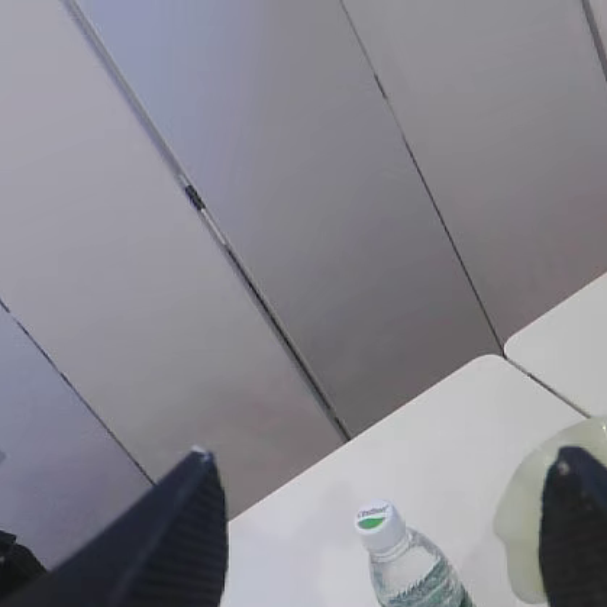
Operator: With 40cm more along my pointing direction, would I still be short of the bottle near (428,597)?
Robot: no
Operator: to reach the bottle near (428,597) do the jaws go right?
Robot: yes
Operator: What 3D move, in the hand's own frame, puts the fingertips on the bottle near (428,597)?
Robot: right 4.1cm, down 32.7cm, forward 28.9cm
